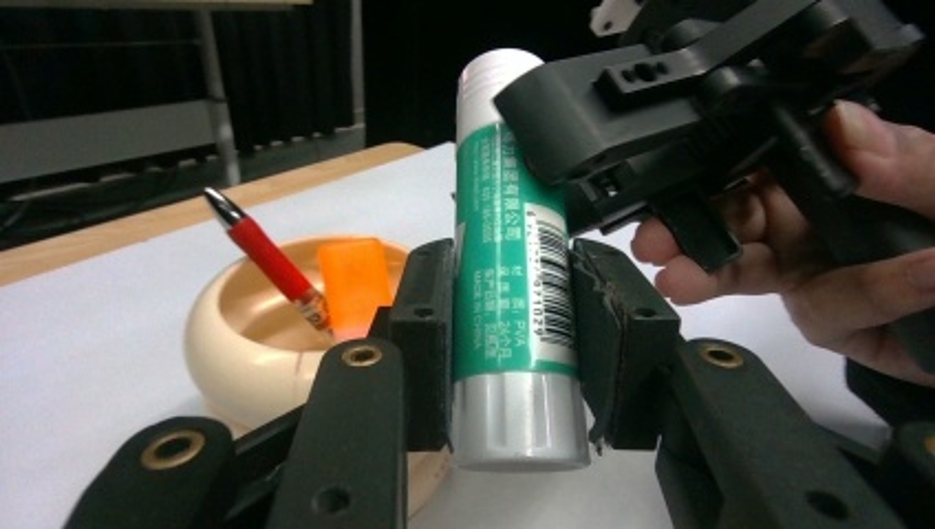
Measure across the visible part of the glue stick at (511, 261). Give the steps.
Actual size ≈ 2.0 cm
Opposite edges: (457, 266), (567, 256)
Size in pixels = √((567 − 457)² + (266 − 256)²) = 110 px
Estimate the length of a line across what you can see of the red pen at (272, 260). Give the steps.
Actual size ≈ 7.1 cm
Opposite edges: (205, 189), (328, 321)
Size in pixels = √((328 − 205)² + (321 − 189)²) = 180 px
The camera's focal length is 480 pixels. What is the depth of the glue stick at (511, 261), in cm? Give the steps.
Distance from the camera = focal length × actual size ÷ size in pixels = 480 × 2.0 ÷ 110 = 8.7 cm
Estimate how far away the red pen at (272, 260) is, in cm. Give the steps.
Distance from the camera = focal length × actual size ÷ size in pixels = 480 × 7.1 ÷ 180 = 18.9 cm
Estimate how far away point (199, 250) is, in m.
0.384
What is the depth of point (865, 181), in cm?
13.9
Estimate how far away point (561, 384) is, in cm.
7.7
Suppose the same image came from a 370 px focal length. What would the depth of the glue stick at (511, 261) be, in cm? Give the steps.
Distance from the camera = focal length × actual size ÷ size in pixels = 370 × 2.0 ÷ 110 = 6.7 cm
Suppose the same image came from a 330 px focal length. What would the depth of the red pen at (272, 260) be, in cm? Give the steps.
Distance from the camera = focal length × actual size ÷ size in pixels = 330 × 7.1 ÷ 180 = 13.0 cm
